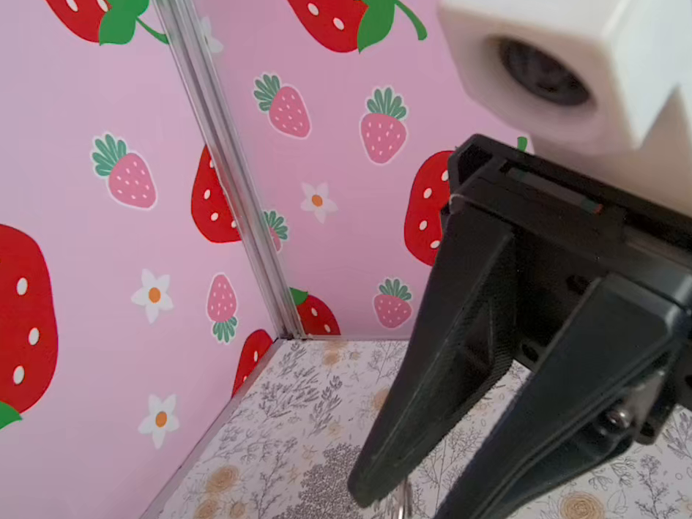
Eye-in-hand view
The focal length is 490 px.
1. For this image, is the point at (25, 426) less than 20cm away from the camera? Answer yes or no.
No.
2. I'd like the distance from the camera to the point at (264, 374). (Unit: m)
That's 0.766m.
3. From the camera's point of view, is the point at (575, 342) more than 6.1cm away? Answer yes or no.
Yes.
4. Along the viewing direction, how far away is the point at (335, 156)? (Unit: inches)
Somewhere near 28.2in.
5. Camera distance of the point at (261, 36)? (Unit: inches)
Looks like 26.9in.
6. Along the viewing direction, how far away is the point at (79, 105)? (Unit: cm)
Around 58.9cm.
